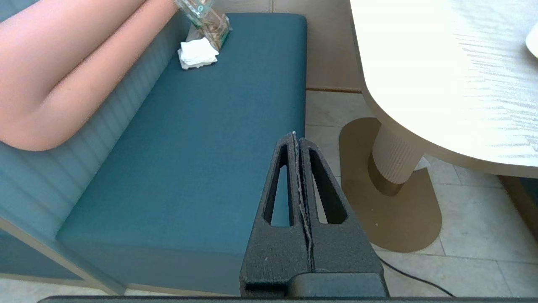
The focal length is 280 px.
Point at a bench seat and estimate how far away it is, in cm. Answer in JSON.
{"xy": [189, 147], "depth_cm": 76.1}
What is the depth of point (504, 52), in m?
0.496
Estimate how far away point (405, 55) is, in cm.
49.0
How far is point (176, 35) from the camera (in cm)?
109.5
